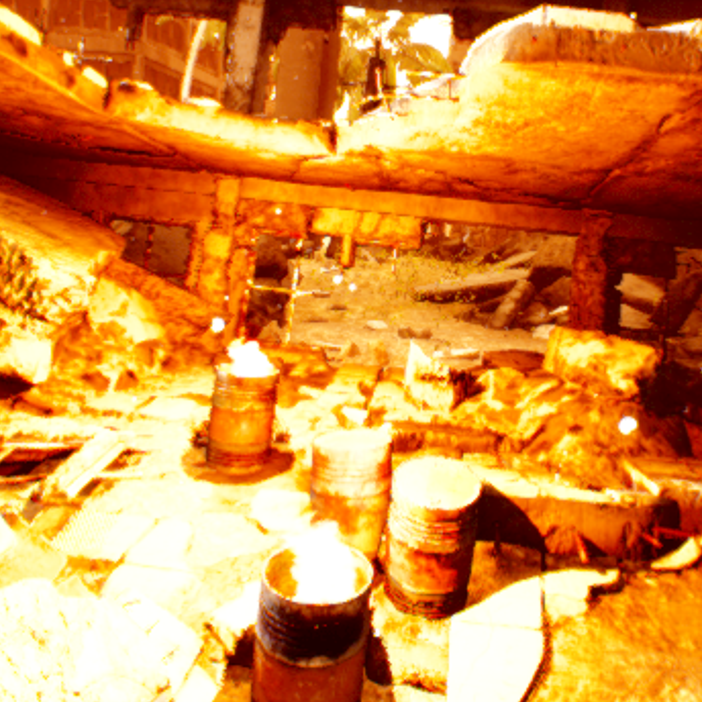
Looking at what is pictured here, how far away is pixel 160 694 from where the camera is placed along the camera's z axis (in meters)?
3.37

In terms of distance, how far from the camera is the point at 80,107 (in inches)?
242

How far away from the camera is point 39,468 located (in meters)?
5.94

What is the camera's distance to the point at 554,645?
392 centimetres

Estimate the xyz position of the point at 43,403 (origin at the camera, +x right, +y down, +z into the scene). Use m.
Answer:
(-2.96, 0.43, 6.96)

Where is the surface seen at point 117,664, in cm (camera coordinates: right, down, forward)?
(-97, 130, 318)

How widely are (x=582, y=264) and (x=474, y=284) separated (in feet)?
23.1

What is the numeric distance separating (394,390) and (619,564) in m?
3.50

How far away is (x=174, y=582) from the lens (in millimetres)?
4435

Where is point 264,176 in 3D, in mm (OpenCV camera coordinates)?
(-1109, -2339, 8500)

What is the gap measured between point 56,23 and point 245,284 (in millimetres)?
31661

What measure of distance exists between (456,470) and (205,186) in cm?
621

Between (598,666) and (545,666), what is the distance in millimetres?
304

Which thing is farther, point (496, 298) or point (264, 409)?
point (496, 298)

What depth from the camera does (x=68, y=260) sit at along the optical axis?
7061 millimetres

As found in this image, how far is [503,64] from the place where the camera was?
12.2ft

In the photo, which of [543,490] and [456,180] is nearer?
[543,490]

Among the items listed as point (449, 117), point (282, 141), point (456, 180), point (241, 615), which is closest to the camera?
point (241, 615)

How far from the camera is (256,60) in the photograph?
8.69 m

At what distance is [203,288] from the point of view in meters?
8.99

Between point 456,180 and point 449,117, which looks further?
point 456,180

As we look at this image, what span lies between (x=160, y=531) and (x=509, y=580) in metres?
2.42

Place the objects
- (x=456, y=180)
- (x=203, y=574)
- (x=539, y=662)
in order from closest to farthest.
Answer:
(x=539, y=662)
(x=203, y=574)
(x=456, y=180)
